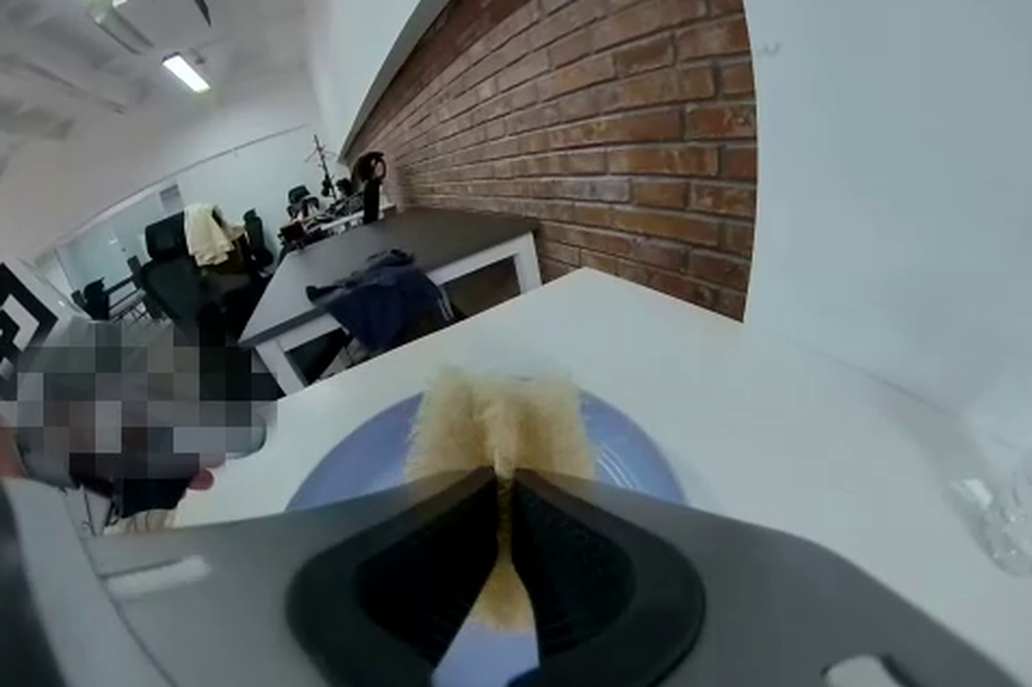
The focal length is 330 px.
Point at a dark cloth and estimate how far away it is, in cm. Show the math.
Pixel: (380, 300)
Endpoints: (339, 322), (429, 280)
Apparent size = √((429 - 339)² + (322 - 280)²) = 99 px
True size ≈ 23.3 cm
Distance from the camera = focal length · true size / apparent size = 330 · 23.3 / 99 = 77.7 cm
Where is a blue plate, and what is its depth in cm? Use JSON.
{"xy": [365, 460], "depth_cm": 23.2}
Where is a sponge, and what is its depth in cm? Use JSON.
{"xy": [495, 423], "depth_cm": 11.4}
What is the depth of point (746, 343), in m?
0.281
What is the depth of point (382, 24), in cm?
93.9
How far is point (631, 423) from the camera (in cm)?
19.6
